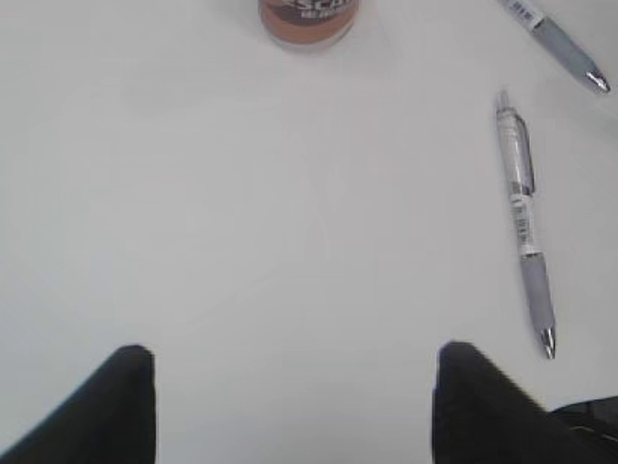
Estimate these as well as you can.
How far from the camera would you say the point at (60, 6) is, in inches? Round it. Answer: I'd estimate 16 in.
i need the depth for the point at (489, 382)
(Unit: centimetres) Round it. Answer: Around 10 cm.
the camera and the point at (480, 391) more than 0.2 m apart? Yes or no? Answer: No
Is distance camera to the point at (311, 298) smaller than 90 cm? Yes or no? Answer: Yes
